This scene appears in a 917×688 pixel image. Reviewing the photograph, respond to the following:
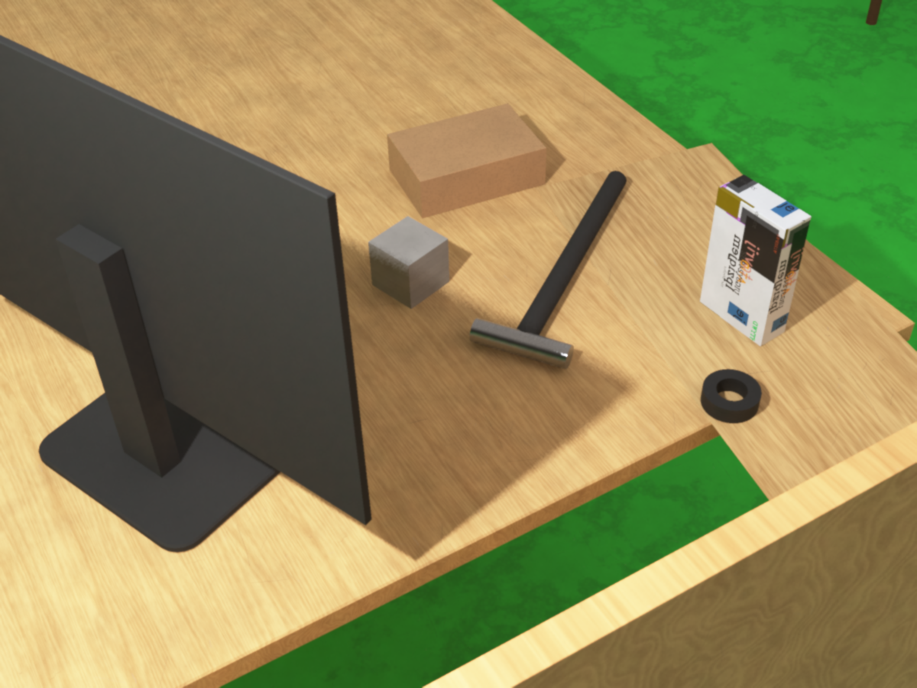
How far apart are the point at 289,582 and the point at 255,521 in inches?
3.16

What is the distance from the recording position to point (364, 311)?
1.34 meters

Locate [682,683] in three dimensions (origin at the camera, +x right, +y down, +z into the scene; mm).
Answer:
(116, 176, 618)

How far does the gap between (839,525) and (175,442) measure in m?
0.72

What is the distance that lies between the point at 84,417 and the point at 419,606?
2.444 ft

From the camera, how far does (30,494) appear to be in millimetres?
1156

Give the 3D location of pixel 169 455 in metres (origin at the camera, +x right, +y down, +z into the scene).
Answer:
(-0.280, 0.108, 1.150)

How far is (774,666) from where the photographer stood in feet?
2.22

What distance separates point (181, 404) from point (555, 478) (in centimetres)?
36.3

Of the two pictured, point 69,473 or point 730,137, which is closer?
point 69,473

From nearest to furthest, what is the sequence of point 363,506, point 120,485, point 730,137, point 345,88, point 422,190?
1. point 363,506
2. point 120,485
3. point 422,190
4. point 345,88
5. point 730,137

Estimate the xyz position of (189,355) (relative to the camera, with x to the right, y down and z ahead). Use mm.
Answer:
(-232, 10, 1024)

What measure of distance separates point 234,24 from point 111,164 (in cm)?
97.3

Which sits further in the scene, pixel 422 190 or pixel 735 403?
pixel 422 190

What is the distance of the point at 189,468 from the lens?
3.819ft

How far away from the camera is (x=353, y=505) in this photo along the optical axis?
39.00 inches

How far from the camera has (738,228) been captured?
48.48 inches

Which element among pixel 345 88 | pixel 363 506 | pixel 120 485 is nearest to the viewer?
pixel 363 506

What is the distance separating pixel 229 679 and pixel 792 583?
584 millimetres

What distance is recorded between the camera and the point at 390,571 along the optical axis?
1083 mm

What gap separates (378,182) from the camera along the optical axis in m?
1.52

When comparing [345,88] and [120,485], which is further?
[345,88]

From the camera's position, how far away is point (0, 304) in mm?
1361
